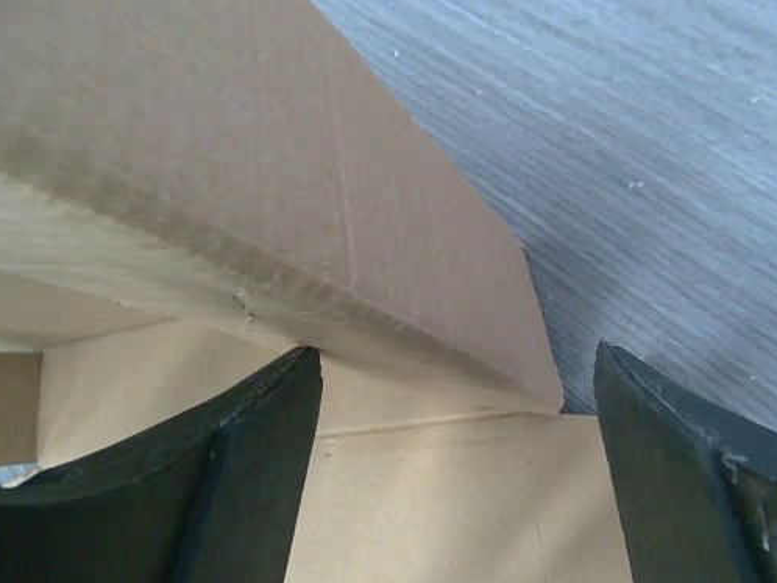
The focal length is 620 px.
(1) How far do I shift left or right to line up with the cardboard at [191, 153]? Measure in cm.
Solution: left 3.1 centimetres
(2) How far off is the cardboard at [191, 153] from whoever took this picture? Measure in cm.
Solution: 7.5 centimetres
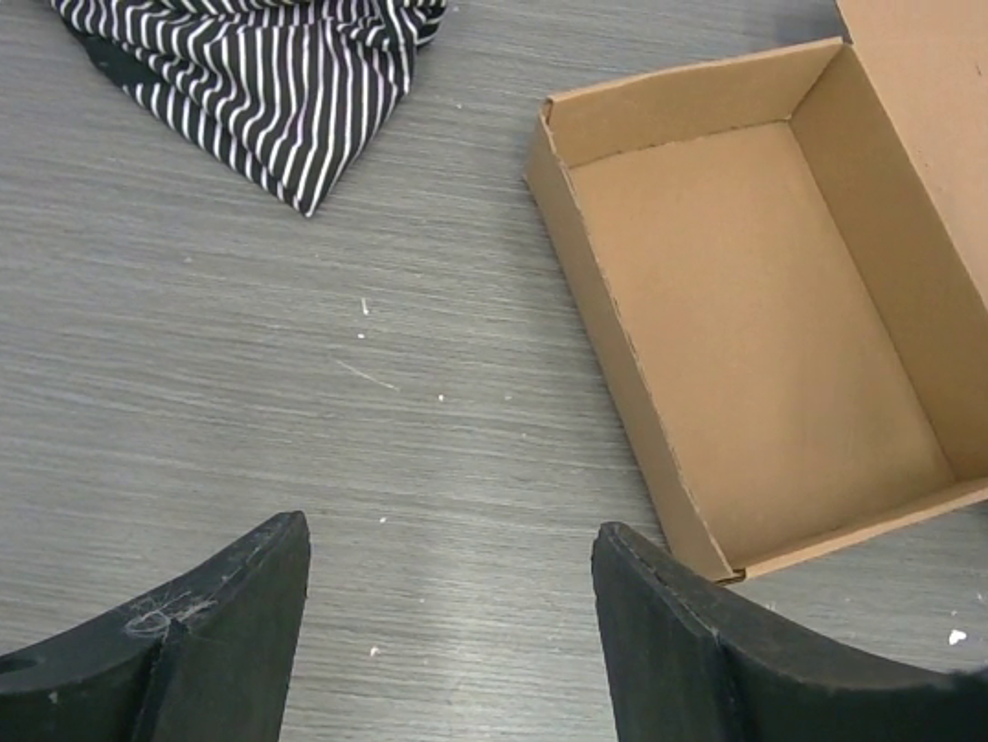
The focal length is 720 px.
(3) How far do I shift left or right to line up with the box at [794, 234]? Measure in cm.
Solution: right 20.8 centimetres
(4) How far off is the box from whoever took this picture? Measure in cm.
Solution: 43.6 centimetres
